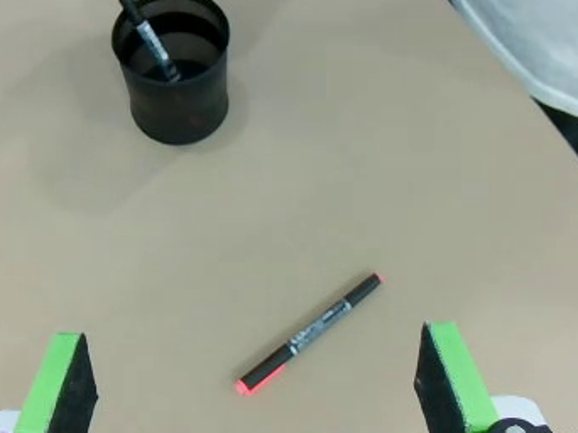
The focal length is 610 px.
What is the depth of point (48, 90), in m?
0.509
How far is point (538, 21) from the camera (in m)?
0.592
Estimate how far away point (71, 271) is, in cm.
45.0
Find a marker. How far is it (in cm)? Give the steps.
Position in the image: (272, 364)
Edges: (239, 393), (382, 277)
Apparent span = √((382 − 239)² + (393 − 277)²) = 184 px
Actual span ≈ 13.6 cm
Depth = focal length × actual span / apparent span = 610 × 13.6 / 184 = 45.1 cm
